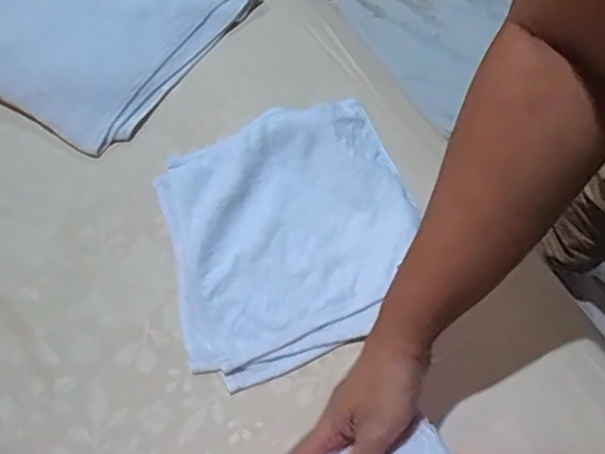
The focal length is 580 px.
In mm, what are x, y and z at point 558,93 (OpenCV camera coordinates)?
(151, -79, 342)

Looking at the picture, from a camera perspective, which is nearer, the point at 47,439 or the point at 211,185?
the point at 47,439

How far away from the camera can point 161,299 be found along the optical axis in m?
0.560

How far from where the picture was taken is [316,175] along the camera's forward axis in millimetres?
596

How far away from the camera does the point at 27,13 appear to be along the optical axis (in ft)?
2.187

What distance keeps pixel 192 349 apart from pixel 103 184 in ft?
0.719

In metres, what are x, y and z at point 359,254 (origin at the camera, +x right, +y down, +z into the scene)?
(0.055, 0.026, 0.566)

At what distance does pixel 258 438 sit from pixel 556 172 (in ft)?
1.055

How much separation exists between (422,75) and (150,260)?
85.9 centimetres

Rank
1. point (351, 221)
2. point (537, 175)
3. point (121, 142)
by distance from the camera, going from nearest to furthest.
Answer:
1. point (537, 175)
2. point (351, 221)
3. point (121, 142)

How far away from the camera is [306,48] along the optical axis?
69.1 cm

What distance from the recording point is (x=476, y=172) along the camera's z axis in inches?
14.70

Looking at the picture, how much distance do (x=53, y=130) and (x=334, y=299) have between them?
372mm

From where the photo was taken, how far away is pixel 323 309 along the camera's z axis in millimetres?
544

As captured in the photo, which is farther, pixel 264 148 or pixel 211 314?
pixel 264 148

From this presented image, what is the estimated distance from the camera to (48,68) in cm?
64.3

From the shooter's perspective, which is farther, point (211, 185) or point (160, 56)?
point (160, 56)

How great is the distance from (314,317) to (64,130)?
35.2 centimetres

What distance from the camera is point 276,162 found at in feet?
1.967

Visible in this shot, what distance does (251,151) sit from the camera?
0.597 metres

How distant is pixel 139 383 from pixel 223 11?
17.69 inches

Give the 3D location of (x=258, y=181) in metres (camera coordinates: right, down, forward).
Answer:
(-0.046, -0.047, 0.594)

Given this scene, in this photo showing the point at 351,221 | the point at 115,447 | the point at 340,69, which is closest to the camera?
the point at 115,447
